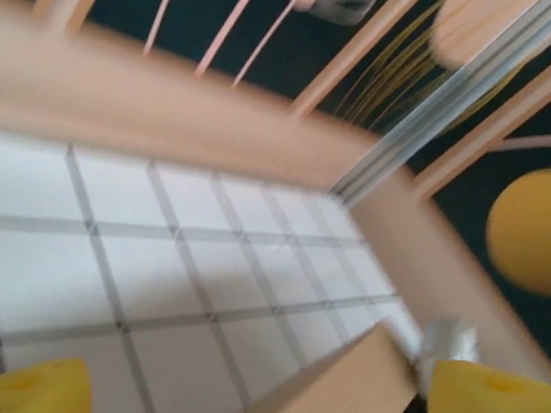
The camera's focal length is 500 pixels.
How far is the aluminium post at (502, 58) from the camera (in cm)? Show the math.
Actual span ≈ 5.2 cm
Edges: (489, 44), (511, 69)
Span in the image = √((511 − 489)² + (69 − 44)²) = 33 px
Distance = focal length × actual span / span in the image = 500 × 5.2 / 33 = 78.8 cm
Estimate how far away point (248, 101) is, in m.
0.624
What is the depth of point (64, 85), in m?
0.485
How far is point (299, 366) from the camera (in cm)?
51.5
